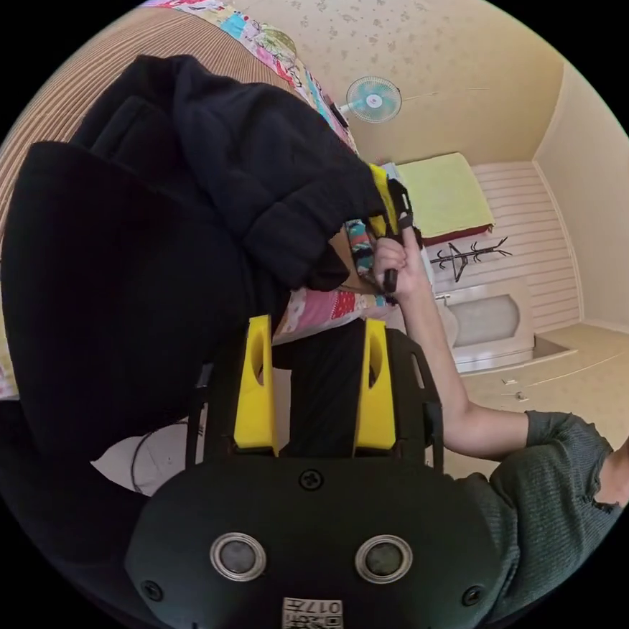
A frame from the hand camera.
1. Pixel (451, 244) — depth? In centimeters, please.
200.5 cm
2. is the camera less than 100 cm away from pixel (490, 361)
no
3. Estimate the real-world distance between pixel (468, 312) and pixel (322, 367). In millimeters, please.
2643 mm
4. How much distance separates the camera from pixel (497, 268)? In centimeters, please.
194.2 cm
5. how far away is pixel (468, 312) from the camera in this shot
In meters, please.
2.197 m
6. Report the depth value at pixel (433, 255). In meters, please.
2.159 m
